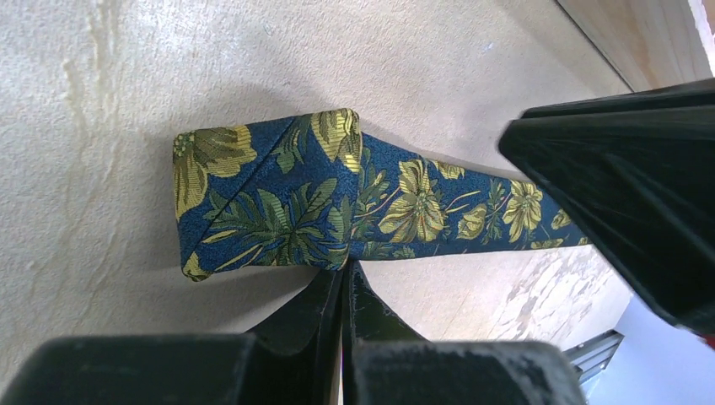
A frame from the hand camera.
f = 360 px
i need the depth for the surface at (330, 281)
Approx. 111 mm
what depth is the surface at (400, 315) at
Approx. 197 mm
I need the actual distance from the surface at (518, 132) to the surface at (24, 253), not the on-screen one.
Approx. 147 mm
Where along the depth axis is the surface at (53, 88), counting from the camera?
Approx. 79 mm
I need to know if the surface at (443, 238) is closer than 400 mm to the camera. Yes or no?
Yes
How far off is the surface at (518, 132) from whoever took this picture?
Approx. 127 mm
